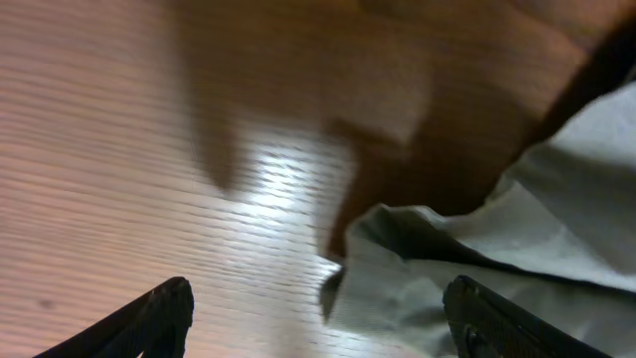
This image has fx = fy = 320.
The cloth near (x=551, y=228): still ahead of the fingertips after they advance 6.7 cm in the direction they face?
no
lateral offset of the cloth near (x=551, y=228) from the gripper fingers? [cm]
right 8.8 cm
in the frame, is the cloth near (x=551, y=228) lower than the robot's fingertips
no
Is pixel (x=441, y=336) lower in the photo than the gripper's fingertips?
yes
